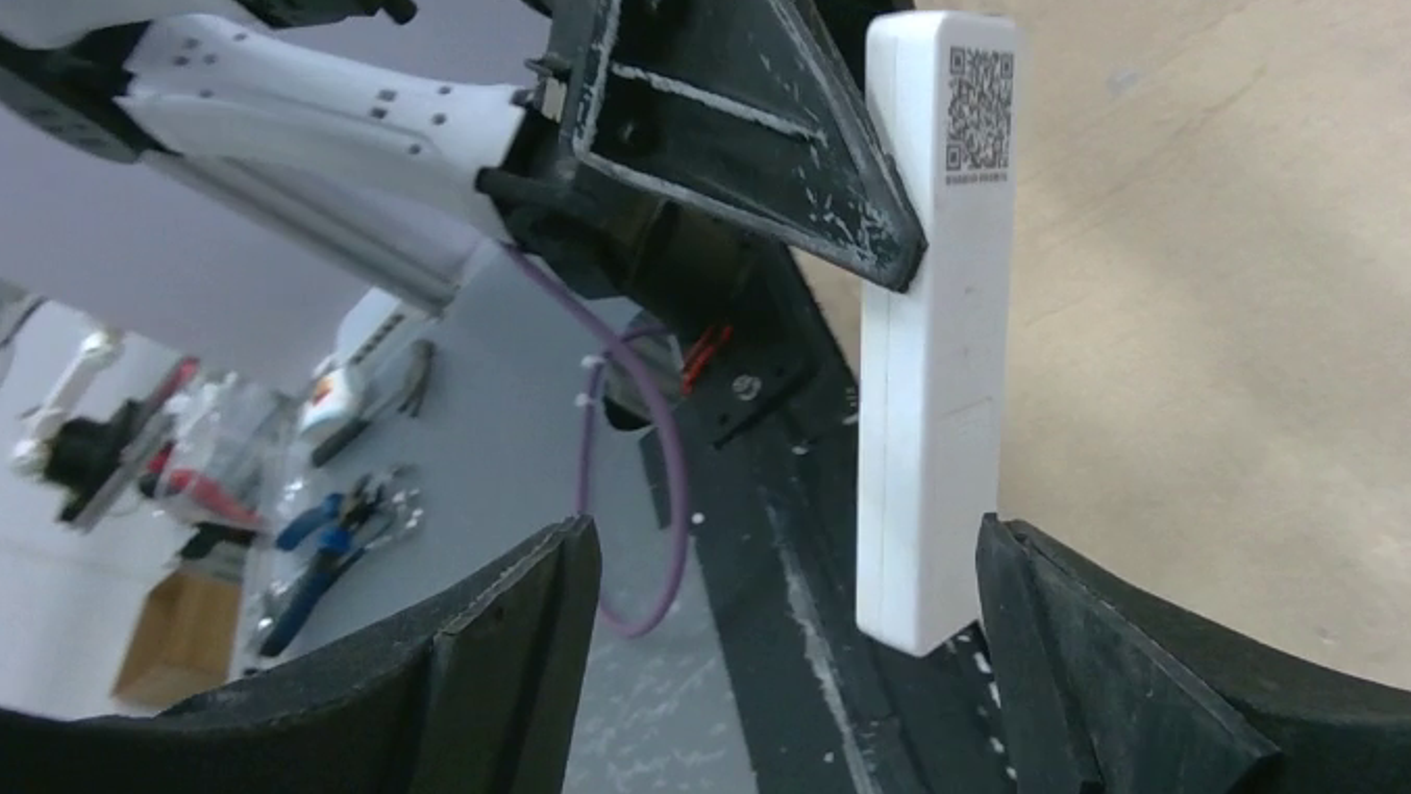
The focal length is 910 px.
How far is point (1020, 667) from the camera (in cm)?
12.0
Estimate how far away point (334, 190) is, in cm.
71.9
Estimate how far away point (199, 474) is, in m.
0.774
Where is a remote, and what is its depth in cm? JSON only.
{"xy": [936, 367], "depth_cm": 20.1}
